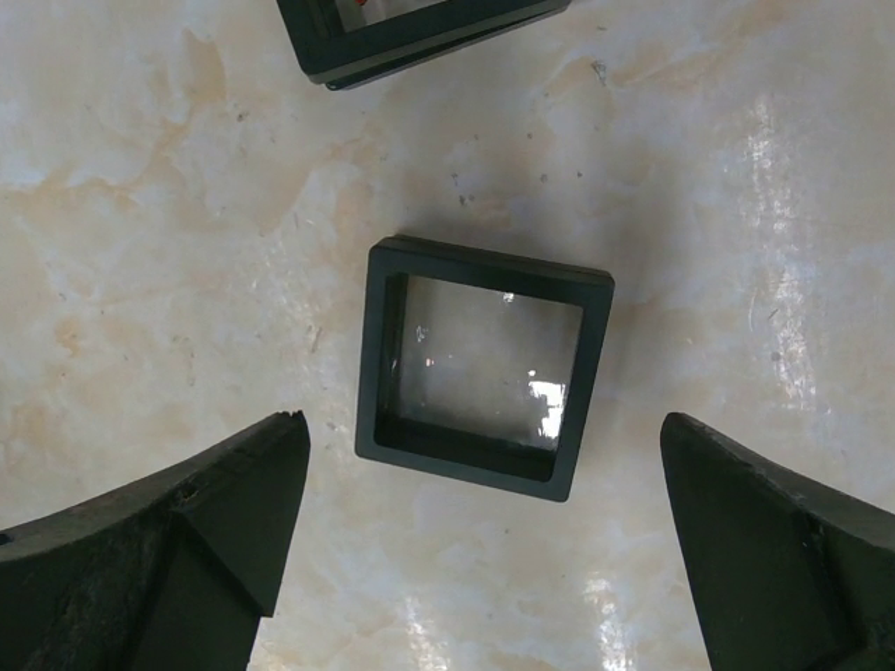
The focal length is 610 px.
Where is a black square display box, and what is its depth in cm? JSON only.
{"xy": [431, 448], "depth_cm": 19.4}
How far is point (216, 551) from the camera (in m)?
0.099
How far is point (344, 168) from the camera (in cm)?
18.4
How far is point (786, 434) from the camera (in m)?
0.187
